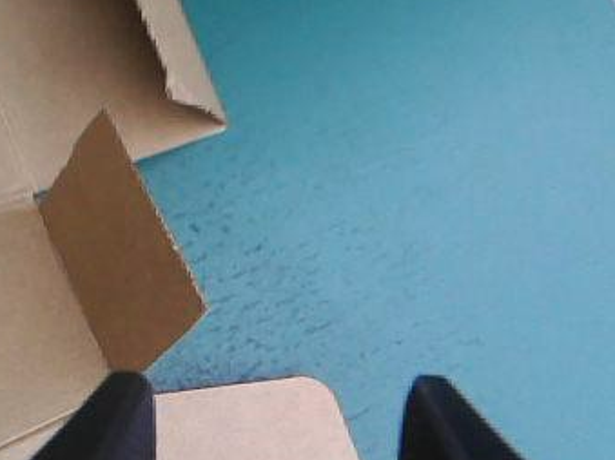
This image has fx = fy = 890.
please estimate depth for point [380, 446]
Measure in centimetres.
Roughly 44.7cm.
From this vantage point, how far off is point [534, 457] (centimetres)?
Roughly 48.0cm.
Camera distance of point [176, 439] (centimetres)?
Roughly 40.6cm.
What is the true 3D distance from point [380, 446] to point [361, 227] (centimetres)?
Roughly 11.0cm.
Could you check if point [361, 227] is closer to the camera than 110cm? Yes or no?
Yes.
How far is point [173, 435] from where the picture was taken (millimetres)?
Roughly 405mm.
